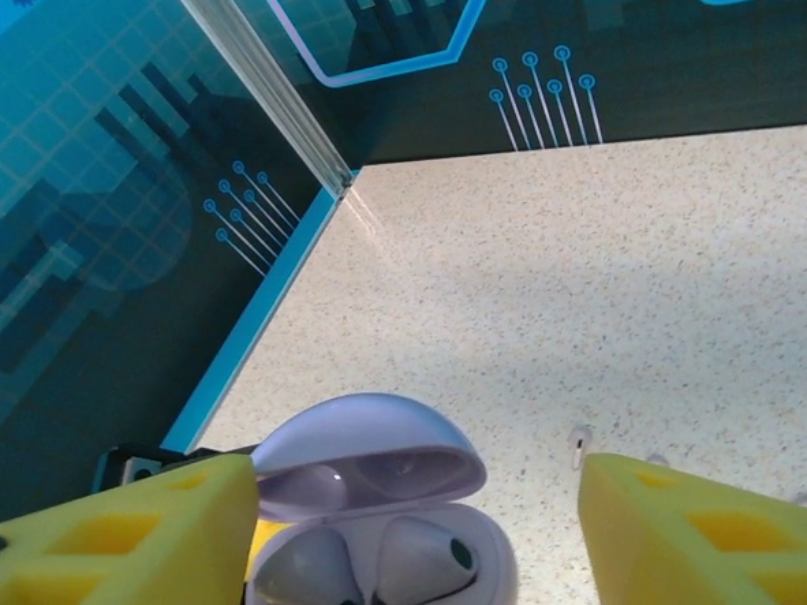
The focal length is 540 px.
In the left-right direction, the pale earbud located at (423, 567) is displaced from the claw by 0.1 centimetres right.
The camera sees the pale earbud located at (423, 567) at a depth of 8.8 centimetres.
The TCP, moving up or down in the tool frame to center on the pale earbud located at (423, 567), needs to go 0.9 centimetres down.
